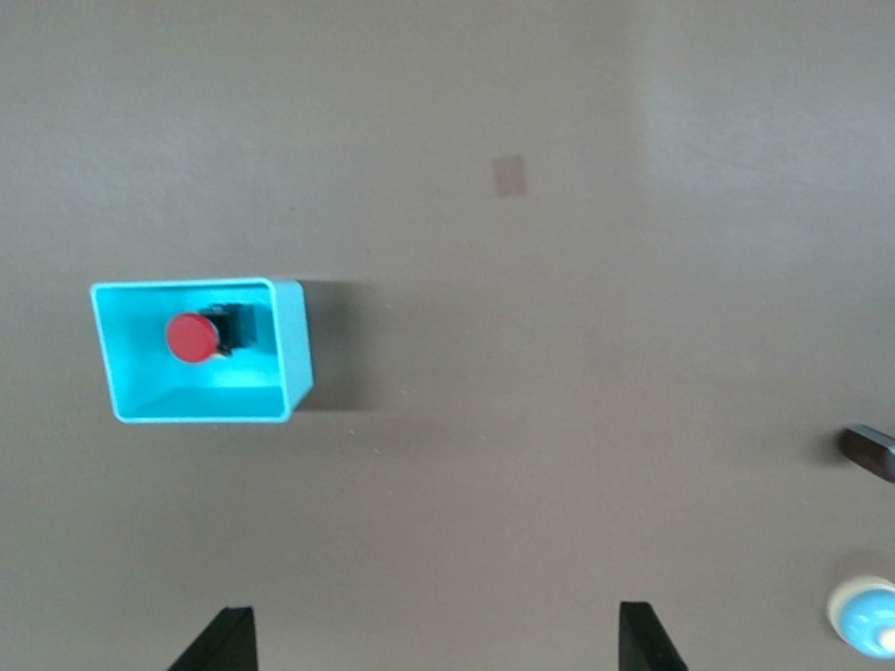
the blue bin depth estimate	0.535 meters
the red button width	0.038 meters
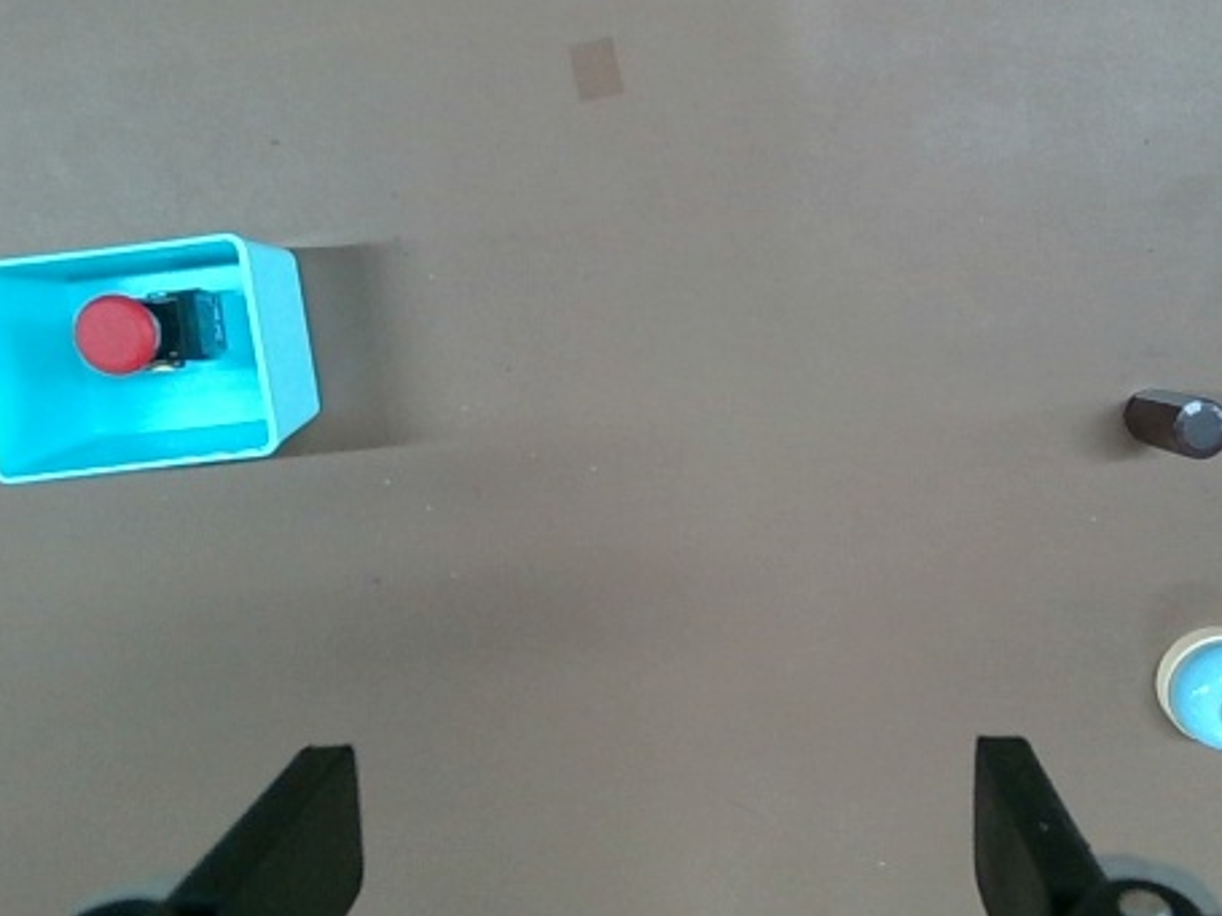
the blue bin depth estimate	0.549 meters
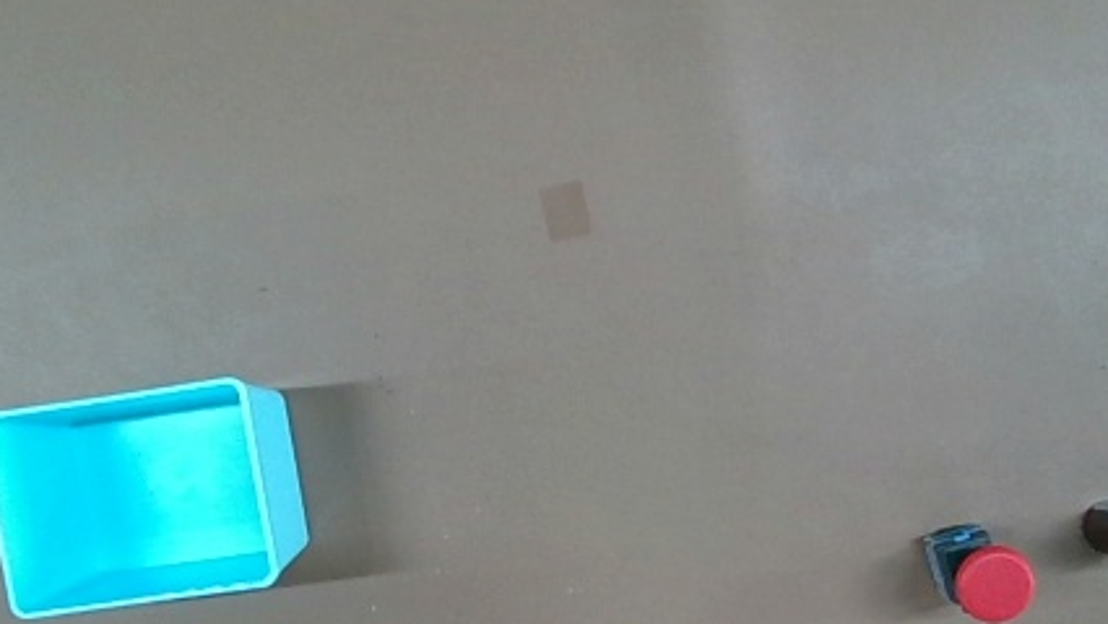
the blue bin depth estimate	0.585 meters
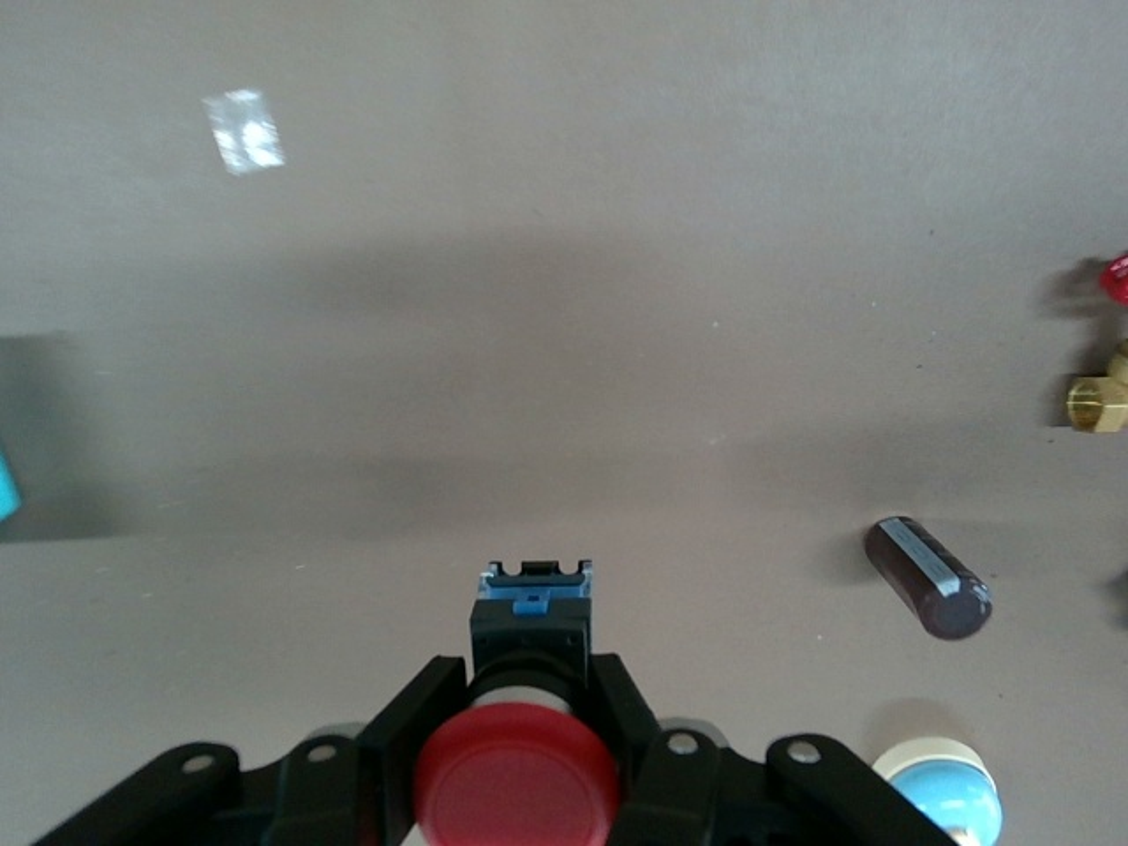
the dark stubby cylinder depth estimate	0.272 meters
